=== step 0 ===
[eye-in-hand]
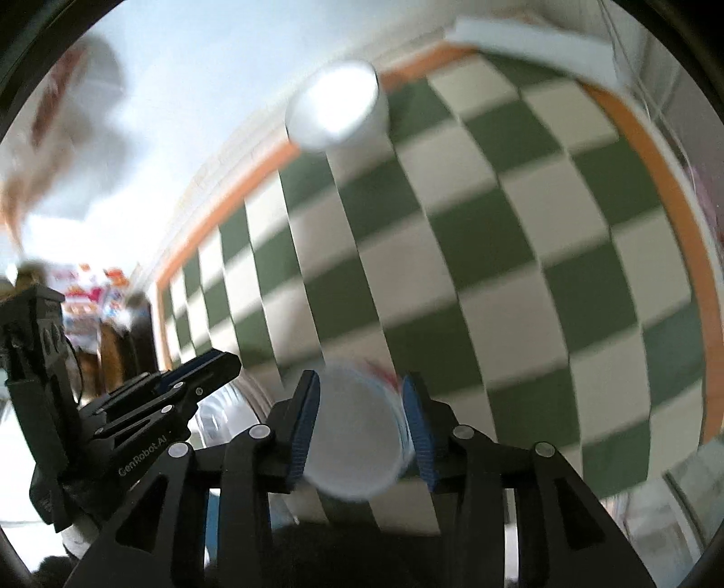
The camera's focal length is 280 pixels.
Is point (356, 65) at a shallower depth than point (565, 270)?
Nope.

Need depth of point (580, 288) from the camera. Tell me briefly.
About 17.0 cm.

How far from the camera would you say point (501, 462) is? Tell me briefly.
Approximately 6.4 cm.

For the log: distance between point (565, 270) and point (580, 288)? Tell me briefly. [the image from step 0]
Somewhere around 1.9 cm.

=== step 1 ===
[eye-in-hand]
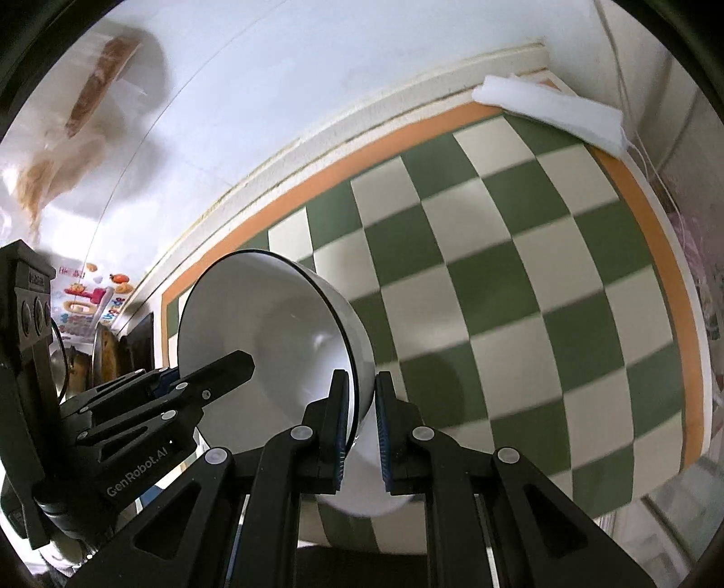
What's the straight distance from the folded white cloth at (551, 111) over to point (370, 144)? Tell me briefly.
Around 25.0 cm, point to point.

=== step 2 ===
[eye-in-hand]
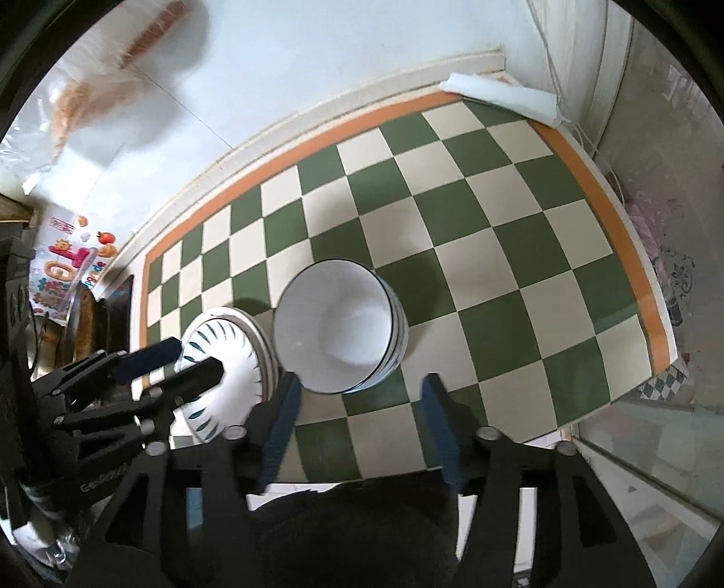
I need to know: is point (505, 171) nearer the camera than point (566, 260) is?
Nope.

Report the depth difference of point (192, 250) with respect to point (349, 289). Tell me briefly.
20.3 cm farther.

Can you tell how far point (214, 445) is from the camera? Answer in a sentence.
I'd estimate 6.7 cm.

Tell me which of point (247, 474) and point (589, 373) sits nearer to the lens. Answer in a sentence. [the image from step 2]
That's point (247, 474).

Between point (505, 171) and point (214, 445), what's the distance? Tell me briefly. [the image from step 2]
Looks like 39.4 cm.

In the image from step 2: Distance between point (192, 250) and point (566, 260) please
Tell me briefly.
roughly 61.0 cm

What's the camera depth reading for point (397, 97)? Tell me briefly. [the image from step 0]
Roughly 24.9 cm.

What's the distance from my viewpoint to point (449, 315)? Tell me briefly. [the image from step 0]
Around 22.6 cm.

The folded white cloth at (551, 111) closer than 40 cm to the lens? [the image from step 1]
Yep.

